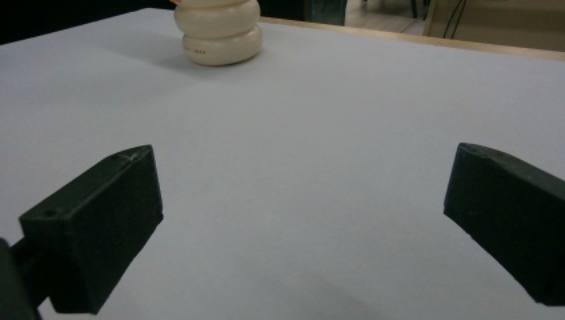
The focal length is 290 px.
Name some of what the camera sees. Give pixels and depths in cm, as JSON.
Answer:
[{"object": "cup", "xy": [220, 32], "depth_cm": 32.5}]

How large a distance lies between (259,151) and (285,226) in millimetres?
74

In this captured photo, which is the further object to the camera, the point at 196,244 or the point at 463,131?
the point at 463,131

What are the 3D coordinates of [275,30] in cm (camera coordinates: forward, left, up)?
(46.9, 1.0, 21.3)

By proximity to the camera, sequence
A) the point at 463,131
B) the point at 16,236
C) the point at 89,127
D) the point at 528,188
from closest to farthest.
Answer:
1. the point at 528,188
2. the point at 16,236
3. the point at 463,131
4. the point at 89,127

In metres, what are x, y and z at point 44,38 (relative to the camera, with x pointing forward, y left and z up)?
(0.497, 0.410, 0.213)

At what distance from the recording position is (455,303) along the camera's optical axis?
127 millimetres

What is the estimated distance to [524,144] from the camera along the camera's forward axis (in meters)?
0.207

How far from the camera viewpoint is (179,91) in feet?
1.012

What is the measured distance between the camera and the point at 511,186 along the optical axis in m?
0.069

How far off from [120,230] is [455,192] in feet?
0.308

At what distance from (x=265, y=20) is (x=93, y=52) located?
0.306m

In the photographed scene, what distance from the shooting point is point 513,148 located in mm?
205

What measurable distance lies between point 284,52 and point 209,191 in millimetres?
257

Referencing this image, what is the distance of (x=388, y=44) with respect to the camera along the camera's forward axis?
1.260 ft

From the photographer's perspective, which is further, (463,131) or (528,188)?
(463,131)

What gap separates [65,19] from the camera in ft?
2.428

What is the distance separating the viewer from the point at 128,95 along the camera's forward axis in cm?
30.8
